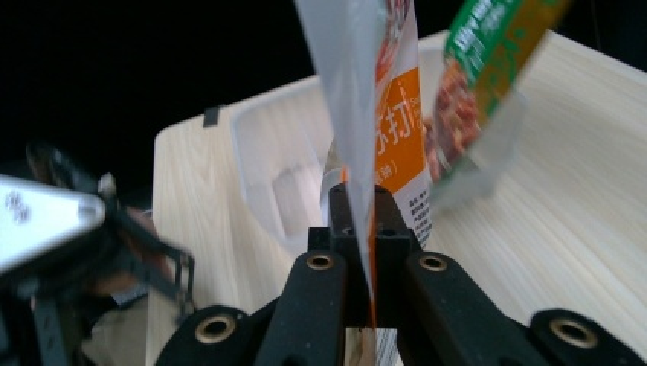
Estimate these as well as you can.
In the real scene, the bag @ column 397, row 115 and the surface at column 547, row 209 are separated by 25.9 cm, point to point.
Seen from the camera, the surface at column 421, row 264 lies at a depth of 7.0 cm.
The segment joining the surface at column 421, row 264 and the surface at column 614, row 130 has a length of 39.8 cm.
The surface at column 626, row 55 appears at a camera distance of 110.8 cm.
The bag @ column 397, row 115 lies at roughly 11.2 cm from the camera.
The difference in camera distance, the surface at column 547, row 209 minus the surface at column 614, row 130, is -4.7 cm.
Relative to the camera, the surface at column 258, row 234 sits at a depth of 33.7 cm.
